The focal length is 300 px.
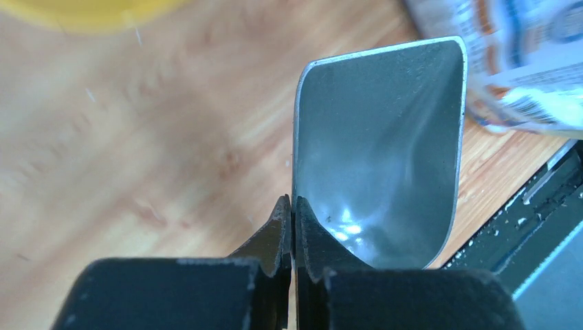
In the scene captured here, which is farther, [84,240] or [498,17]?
[84,240]

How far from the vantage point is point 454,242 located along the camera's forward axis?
38.1 cm

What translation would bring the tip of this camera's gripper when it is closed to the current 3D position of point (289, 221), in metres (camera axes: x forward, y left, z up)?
(-0.041, 0.001, -0.002)

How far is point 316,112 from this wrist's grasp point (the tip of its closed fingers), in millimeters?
47

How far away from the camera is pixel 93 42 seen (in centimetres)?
24.8

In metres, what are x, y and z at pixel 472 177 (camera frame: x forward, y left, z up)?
(0.375, -0.223, -0.013)

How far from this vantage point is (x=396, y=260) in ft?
0.542

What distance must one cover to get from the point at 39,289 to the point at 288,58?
1.027 feet

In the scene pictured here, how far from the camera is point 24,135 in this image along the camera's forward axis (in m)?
0.245

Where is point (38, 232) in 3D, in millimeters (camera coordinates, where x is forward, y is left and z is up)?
(257, 227, -57)

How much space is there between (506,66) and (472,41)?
3.4cm

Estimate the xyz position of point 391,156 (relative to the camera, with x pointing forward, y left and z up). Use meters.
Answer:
(0.156, -0.050, 0.006)

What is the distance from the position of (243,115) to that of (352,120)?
173mm

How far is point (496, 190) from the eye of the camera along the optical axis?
38.9 centimetres

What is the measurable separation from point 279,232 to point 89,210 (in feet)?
0.814

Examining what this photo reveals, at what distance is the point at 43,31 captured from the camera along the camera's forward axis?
9.40 inches

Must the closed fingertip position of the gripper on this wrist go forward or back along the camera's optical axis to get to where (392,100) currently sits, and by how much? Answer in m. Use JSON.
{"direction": "back", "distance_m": 0.021}

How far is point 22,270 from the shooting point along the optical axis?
10.17 inches

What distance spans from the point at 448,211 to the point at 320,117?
79 millimetres

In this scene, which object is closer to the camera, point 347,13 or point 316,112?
point 316,112

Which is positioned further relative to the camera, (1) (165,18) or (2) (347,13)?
(2) (347,13)

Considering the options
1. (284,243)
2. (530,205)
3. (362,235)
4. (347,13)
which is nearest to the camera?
(284,243)

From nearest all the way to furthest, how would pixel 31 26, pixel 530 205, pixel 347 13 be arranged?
1. pixel 31 26
2. pixel 347 13
3. pixel 530 205

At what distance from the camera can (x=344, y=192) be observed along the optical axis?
0.169 metres

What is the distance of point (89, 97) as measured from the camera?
25.4cm

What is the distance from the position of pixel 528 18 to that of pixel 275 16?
20.3 centimetres

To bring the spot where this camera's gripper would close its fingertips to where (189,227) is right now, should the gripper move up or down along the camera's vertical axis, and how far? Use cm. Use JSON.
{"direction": "down", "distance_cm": 4.1}
